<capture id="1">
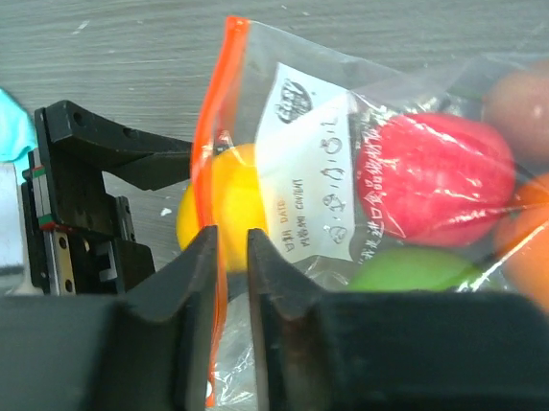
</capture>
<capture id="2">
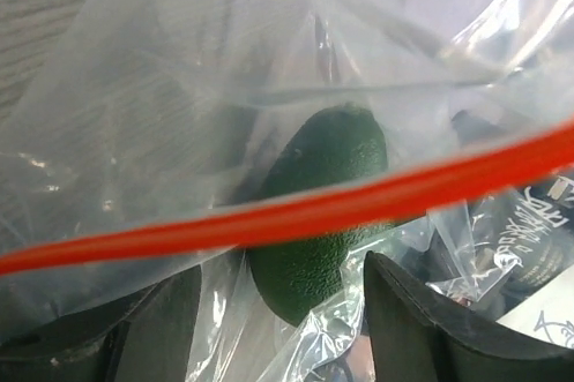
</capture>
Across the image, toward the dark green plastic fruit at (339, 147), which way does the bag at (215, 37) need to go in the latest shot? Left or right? right
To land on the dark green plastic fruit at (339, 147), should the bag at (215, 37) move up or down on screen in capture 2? down
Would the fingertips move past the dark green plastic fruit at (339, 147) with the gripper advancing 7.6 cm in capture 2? yes
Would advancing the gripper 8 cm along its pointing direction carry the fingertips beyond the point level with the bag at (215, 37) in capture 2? yes
